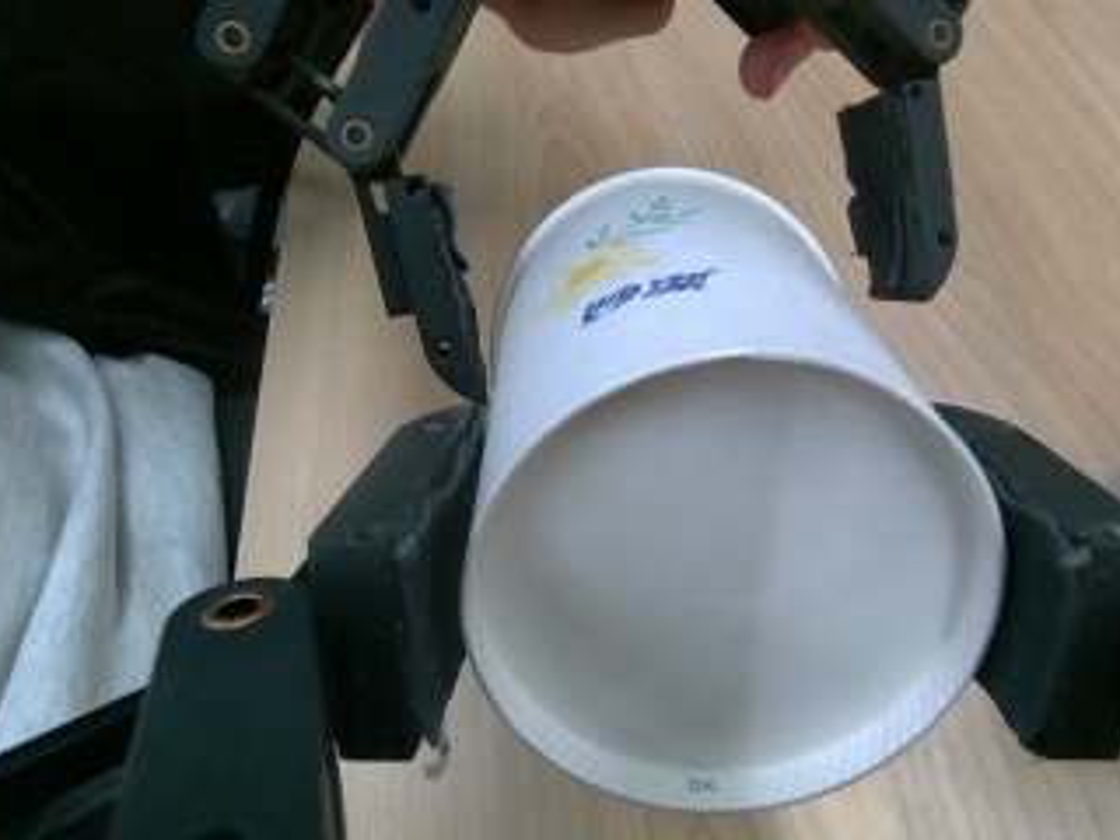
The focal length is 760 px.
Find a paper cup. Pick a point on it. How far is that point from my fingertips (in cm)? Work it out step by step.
Where the fingertips would meet: at (699, 464), depth ~ 11.2 cm
Paper cup: at (736, 561), depth ~ 7.2 cm
Forward = object depth - fingertip depth = 7.2 - 11.2 = -4.0 cm
Right of the fingertips ~ 0.0 cm
Down from the fingertips ~ 0.7 cm
Total distance = sqrt(forward**2 + right**2 + down**2) = sqrt((-4.0)**2 + 0.0**2 + 0.7**2) = 4.1 cm
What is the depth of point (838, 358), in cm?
6.5
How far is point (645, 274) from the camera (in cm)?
8.1
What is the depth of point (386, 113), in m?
0.122
